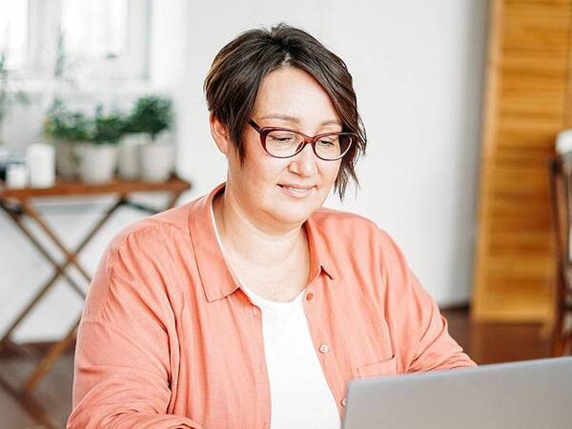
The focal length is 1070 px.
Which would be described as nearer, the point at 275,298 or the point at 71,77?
the point at 275,298

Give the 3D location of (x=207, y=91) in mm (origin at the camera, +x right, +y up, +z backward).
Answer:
(-146, 227, -1979)

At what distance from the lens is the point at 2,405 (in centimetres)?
383

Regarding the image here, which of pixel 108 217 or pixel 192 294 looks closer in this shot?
pixel 192 294

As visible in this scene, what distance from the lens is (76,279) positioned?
454cm

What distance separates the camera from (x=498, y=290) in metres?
4.96

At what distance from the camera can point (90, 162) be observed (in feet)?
13.3

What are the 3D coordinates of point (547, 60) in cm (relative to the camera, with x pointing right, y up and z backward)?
(116, 68, -472)

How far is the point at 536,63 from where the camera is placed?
472cm

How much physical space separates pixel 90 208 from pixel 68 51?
26.2 inches

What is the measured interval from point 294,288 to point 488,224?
3.00 meters

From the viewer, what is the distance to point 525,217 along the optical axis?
4.90 m

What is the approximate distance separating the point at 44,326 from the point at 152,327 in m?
2.72

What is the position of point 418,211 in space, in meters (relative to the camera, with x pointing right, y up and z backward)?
(0.62, 0.02, -4.98)

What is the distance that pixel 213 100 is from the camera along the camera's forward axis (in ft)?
6.42

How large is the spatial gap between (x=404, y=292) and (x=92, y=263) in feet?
8.45

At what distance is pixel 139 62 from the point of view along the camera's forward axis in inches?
183

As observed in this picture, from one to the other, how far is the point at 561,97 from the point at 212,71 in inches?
124

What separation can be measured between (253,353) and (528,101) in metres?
3.17

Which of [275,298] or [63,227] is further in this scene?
[63,227]

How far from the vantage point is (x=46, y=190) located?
397 centimetres
